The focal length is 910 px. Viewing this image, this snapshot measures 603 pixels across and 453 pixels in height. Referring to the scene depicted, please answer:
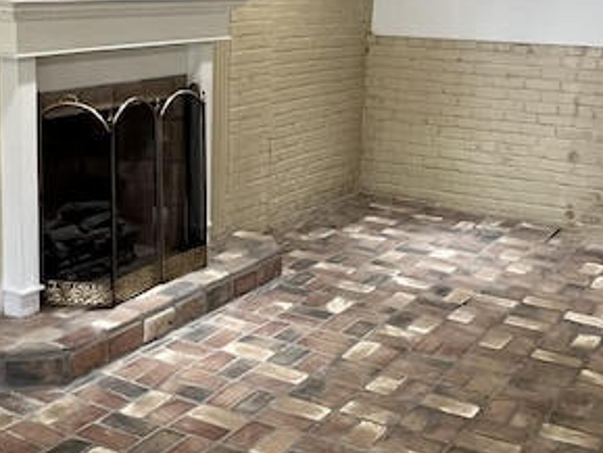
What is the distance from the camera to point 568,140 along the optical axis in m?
6.01

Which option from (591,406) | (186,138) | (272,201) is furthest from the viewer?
(272,201)

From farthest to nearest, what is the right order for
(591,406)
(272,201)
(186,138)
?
(272,201) > (186,138) > (591,406)

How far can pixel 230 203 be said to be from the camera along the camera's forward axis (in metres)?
5.17

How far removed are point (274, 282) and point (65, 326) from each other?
4.36ft

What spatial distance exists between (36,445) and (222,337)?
111cm

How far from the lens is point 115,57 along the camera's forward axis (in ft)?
13.1

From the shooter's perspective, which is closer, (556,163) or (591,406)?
(591,406)

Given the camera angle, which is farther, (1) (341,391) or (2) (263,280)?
(2) (263,280)

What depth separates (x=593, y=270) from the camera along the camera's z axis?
5237 millimetres

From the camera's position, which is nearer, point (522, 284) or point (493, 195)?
point (522, 284)

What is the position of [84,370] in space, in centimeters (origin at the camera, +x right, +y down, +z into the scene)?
(-84, 55, 357)

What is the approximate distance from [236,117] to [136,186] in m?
1.00

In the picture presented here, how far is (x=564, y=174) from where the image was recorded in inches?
239

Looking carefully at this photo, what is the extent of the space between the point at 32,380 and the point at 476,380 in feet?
5.69

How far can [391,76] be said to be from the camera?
6.48m

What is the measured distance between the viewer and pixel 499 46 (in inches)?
239

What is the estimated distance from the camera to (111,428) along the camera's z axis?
3216 millimetres

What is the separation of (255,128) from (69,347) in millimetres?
2143

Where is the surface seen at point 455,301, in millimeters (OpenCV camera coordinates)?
(765, 366, 4615)

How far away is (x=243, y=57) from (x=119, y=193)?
4.12 feet

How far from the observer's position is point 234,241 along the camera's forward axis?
4.93m

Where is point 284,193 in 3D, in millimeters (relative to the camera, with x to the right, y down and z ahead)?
(-107, -216, 5751)
